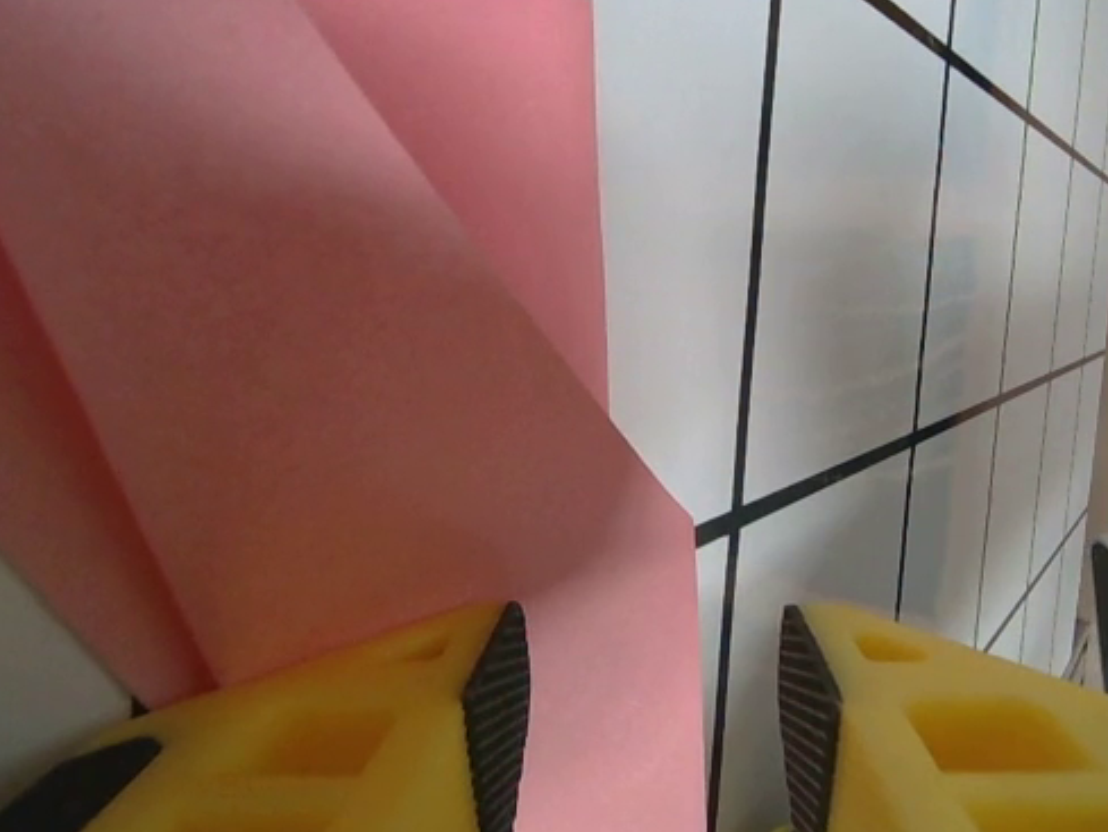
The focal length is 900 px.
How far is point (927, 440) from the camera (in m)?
0.248
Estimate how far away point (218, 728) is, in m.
0.066
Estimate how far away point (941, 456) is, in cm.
26.3
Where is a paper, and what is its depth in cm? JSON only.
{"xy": [350, 440], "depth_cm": 7.7}
